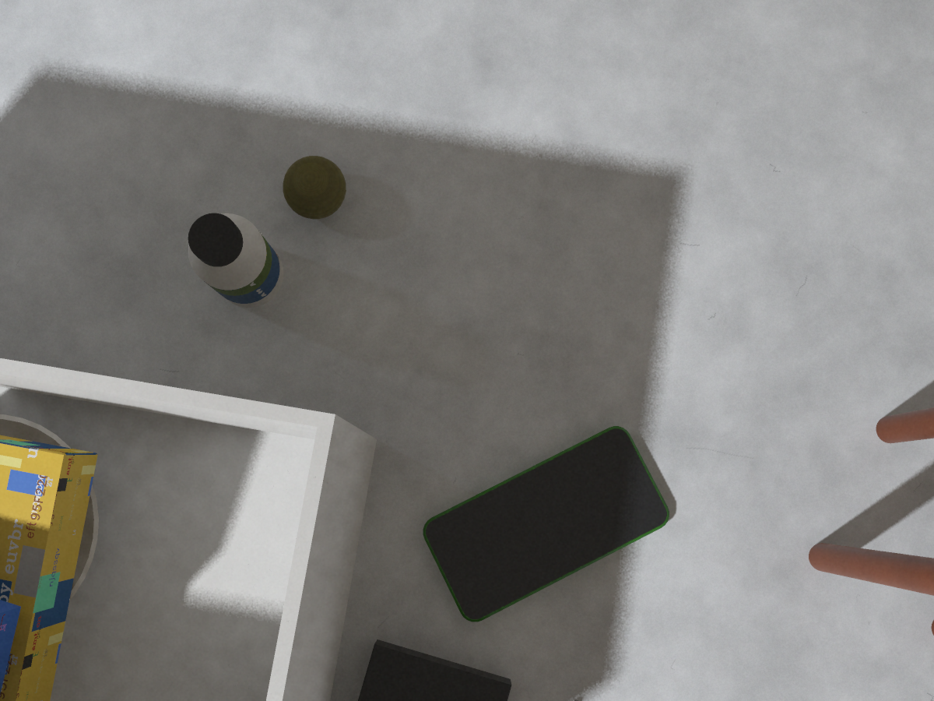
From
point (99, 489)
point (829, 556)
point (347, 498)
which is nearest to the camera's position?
point (347, 498)

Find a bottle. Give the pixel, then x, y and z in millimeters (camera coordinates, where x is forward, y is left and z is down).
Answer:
(234,259), at (621, 141, -55)

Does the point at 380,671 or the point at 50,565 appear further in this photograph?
the point at 380,671

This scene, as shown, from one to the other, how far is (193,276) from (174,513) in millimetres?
163

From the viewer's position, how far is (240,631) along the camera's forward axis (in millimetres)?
676

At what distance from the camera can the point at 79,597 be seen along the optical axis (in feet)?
2.23

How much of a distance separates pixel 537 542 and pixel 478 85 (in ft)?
1.06

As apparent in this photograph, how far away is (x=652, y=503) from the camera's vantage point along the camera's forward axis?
2.239 feet

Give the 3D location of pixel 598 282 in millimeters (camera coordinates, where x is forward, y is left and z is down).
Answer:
(712, -91, -47)

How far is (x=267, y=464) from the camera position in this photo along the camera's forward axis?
0.69 m

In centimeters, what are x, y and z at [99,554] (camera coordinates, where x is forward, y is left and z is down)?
(68.3, 24.5, 13.6)

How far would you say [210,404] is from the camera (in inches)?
18.89

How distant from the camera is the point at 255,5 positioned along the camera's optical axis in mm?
740

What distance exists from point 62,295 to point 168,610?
0.748ft

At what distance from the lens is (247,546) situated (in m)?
0.68

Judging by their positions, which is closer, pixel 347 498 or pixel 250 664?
pixel 347 498

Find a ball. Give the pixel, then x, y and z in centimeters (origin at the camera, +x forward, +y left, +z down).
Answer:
[314, 187], at (67.8, 10.1, -10.8)

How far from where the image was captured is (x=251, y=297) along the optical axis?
26.82 inches

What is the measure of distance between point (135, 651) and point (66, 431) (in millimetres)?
154
